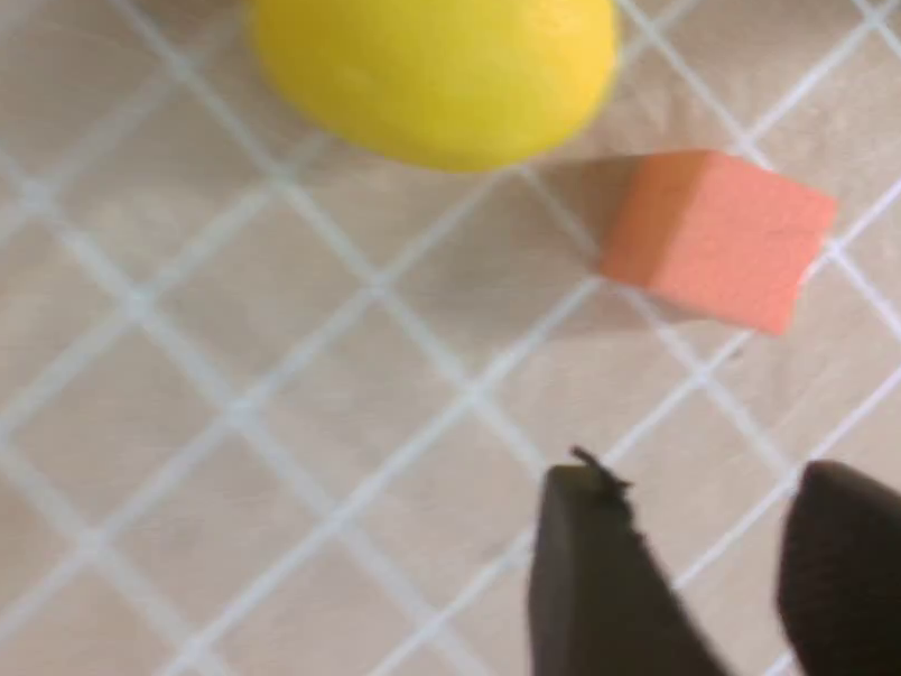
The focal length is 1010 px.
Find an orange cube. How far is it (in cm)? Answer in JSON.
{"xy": [715, 240], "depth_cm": 22.3}
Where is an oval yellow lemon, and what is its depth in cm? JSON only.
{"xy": [436, 18], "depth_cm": 18.4}
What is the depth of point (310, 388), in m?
0.256
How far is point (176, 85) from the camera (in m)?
0.250
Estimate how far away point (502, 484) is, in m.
0.261
